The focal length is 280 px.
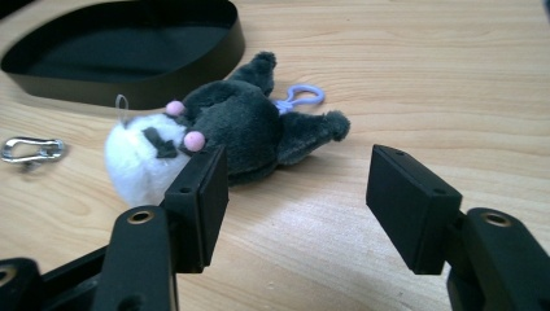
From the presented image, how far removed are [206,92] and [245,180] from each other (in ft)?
0.185

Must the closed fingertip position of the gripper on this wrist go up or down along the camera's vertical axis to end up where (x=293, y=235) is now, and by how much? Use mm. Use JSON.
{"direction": "down", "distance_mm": 35}

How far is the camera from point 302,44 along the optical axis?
0.266 meters

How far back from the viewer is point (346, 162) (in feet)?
0.560

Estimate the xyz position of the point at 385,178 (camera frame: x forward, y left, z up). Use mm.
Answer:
(90, -35, -7)

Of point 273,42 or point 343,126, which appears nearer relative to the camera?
point 343,126

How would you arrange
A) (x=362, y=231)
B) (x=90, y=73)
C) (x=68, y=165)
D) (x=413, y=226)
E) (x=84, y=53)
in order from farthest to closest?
(x=84, y=53), (x=90, y=73), (x=68, y=165), (x=362, y=231), (x=413, y=226)

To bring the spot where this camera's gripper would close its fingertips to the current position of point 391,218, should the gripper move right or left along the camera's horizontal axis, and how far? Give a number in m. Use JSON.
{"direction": "right", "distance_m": 0.027}

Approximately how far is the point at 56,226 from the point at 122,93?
0.113 m

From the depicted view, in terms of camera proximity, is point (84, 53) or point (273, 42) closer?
point (273, 42)

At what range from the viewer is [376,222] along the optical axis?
5.65 inches

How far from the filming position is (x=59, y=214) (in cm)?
18.9

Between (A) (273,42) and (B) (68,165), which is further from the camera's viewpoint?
(A) (273,42)

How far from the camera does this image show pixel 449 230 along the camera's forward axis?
7.0 cm

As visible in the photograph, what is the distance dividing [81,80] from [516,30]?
14.21 inches

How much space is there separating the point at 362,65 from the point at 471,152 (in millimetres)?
107

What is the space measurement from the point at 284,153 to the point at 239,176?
30mm

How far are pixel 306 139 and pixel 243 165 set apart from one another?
0.039 meters

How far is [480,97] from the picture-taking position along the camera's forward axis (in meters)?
0.183

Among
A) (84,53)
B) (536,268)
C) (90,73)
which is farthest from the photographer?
(84,53)

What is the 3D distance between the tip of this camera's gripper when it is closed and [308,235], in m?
0.049

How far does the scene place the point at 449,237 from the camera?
0.070 meters

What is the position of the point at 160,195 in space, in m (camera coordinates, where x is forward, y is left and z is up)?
(0.145, 0.059, -0.021)

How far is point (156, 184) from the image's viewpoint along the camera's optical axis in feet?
0.467

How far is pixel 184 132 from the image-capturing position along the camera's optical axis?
15.2 cm

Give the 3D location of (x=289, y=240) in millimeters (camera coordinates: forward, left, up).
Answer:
(146, -8, -44)

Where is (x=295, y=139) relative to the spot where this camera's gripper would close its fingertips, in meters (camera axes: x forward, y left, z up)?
(0.050, -0.003, 0.016)
